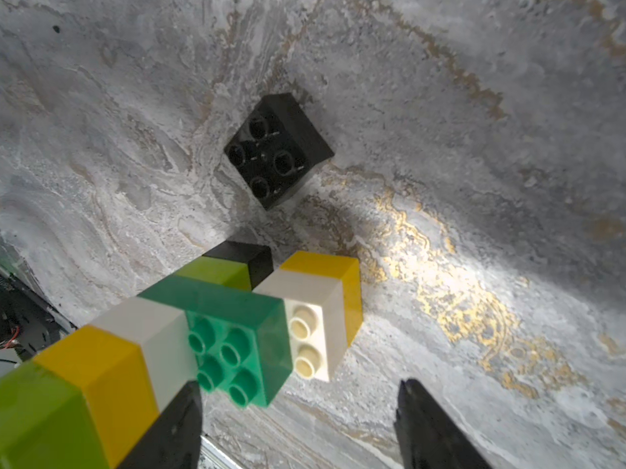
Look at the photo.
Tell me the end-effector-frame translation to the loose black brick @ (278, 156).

left: 1.1 cm / up: 4.8 cm / forward: 6.0 cm

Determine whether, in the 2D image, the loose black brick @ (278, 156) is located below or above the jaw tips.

above

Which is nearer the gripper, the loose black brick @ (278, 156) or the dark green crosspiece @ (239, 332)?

the dark green crosspiece

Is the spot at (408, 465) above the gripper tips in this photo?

no

